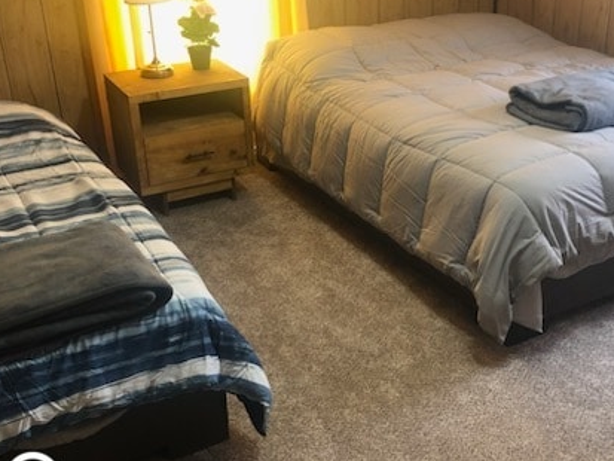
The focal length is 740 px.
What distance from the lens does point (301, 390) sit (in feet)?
7.08

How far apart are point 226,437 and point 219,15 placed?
7.41 feet

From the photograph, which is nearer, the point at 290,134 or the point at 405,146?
the point at 405,146

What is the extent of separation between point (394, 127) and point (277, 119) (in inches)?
35.0

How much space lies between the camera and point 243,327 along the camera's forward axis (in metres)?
2.47

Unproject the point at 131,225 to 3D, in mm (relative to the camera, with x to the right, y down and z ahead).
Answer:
(-493, -15, 2120)

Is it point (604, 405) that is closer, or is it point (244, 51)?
point (604, 405)

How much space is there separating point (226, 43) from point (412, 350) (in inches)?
77.9

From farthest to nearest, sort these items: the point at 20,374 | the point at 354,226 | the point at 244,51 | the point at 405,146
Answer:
1. the point at 244,51
2. the point at 354,226
3. the point at 405,146
4. the point at 20,374

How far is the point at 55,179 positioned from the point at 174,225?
822 mm

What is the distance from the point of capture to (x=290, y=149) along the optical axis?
333 cm

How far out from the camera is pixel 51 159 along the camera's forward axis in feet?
8.63

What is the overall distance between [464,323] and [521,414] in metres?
0.46

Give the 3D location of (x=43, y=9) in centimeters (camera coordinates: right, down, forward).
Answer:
(-113, -95, 326)

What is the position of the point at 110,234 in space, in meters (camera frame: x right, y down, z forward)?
(-0.49, 0.01, 1.90)

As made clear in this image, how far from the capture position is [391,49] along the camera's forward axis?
3.41m

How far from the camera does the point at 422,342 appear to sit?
7.72 ft

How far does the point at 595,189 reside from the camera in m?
2.25

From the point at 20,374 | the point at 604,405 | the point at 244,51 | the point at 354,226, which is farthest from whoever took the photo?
the point at 244,51

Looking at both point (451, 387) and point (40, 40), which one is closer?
point (451, 387)

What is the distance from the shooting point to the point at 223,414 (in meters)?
1.93

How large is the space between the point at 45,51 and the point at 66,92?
0.20m

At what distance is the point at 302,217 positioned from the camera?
3.24 meters
